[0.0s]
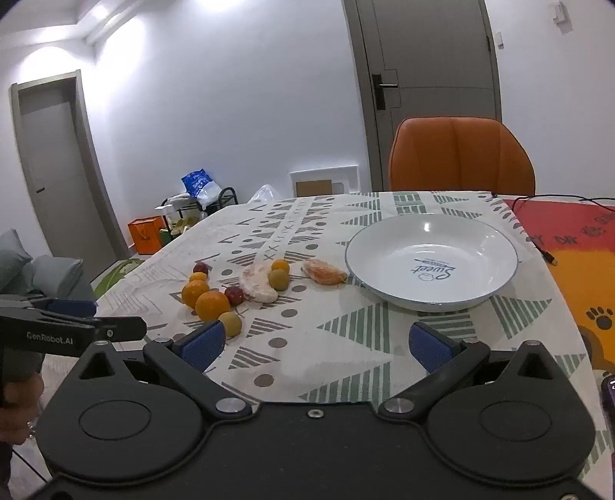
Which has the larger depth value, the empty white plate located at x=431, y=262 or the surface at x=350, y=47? The surface at x=350, y=47.
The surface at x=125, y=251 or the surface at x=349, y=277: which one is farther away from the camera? The surface at x=125, y=251.
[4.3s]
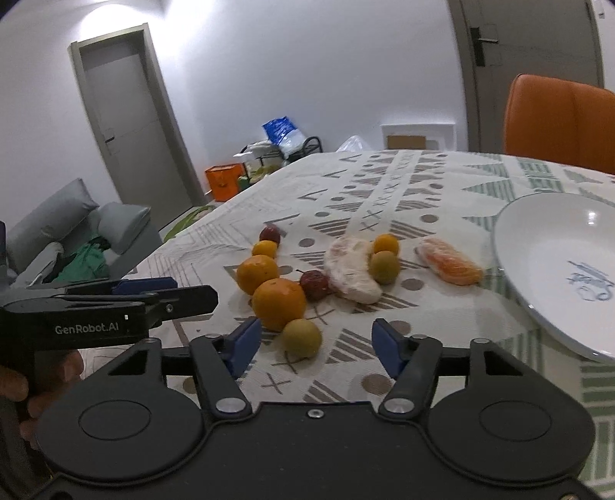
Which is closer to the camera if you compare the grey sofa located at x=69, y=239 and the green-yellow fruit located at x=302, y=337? The green-yellow fruit.
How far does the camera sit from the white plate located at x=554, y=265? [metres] 0.18 m.
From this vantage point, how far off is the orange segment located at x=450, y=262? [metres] 0.21 m.
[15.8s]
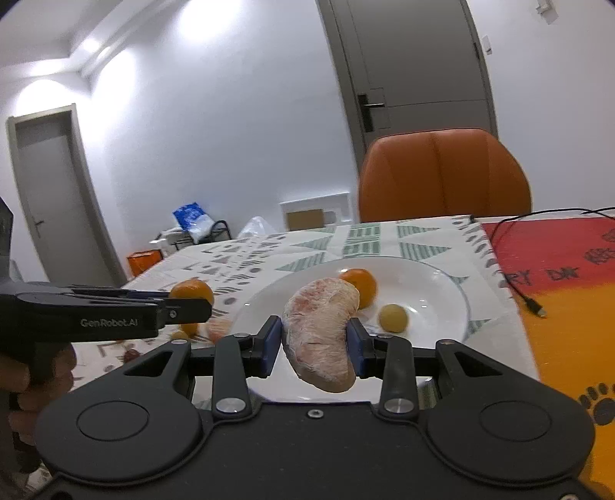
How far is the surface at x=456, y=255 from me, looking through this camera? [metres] 0.34 m.
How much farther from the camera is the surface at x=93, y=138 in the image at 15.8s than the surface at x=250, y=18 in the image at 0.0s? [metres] 0.62 m.
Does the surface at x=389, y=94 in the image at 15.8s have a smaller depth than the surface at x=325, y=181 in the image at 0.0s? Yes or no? Yes.
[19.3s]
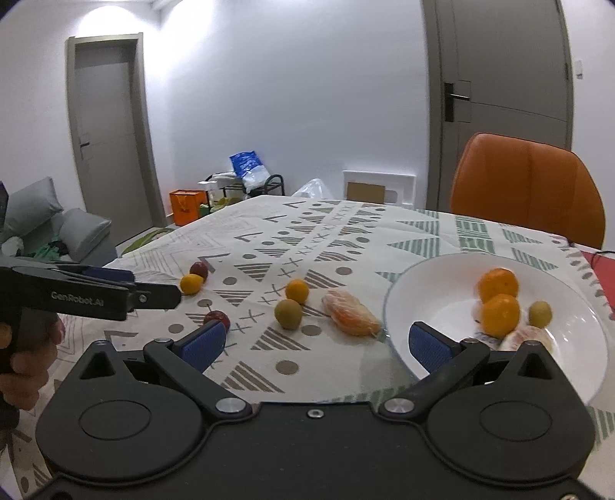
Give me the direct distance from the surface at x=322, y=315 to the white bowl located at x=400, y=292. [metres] 0.08 m.
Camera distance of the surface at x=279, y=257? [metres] 0.36 m.
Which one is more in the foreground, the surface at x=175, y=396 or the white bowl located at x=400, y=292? The surface at x=175, y=396.
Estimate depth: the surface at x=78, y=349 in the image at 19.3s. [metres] 0.21 m.
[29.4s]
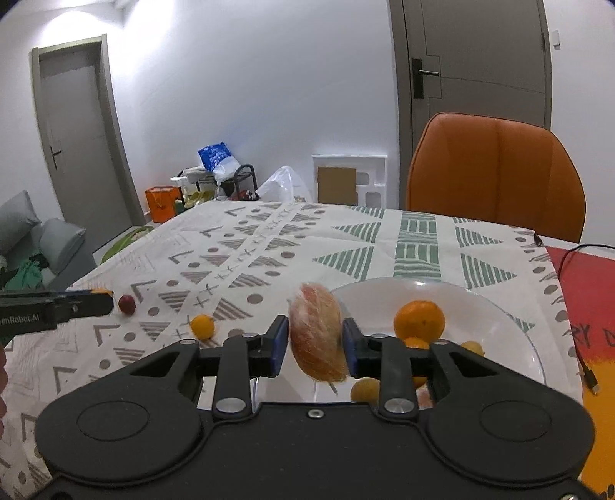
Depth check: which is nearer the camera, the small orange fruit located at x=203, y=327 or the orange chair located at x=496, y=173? The small orange fruit.
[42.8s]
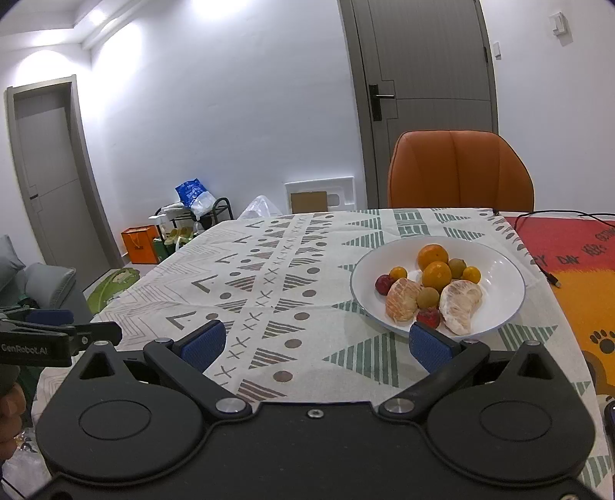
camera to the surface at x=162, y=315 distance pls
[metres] 0.37 m.
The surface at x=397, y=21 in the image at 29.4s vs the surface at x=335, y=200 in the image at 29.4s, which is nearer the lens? The surface at x=397, y=21 in the image at 29.4s.
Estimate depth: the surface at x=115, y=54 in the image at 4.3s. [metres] 1.64 m.
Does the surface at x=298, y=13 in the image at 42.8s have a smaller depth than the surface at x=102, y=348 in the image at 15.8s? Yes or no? No.
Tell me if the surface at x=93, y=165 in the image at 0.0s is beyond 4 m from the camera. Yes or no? No.
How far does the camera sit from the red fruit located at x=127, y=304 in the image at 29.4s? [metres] 0.30 m.
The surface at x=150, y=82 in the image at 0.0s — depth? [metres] 1.73 m.
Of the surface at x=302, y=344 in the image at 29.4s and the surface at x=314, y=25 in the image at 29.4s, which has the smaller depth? The surface at x=302, y=344 in the image at 29.4s.
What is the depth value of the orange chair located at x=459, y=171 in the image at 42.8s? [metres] 0.78 m.
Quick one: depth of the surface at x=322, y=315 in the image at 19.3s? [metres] 0.27 m.
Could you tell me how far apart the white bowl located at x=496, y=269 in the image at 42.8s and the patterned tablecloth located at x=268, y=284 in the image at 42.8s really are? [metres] 0.31 m.
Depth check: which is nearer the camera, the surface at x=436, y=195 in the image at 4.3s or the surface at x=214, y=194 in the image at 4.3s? The surface at x=436, y=195 in the image at 4.3s.
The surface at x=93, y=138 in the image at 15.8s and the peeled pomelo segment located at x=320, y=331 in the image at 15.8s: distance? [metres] 3.10 m.
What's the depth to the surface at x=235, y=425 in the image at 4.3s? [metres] 0.05 m.
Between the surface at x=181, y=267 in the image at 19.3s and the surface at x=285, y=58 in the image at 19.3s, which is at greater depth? The surface at x=285, y=58 in the image at 19.3s.
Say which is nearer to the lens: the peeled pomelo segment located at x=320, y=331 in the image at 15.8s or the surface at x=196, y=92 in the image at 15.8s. The peeled pomelo segment located at x=320, y=331 in the image at 15.8s.
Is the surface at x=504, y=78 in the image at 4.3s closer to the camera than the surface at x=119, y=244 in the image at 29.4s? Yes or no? Yes.
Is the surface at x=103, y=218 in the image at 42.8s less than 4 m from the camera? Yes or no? Yes.
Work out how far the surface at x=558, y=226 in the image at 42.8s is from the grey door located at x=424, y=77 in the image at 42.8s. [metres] 1.37 m.
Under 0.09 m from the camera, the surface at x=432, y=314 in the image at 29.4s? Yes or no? No.
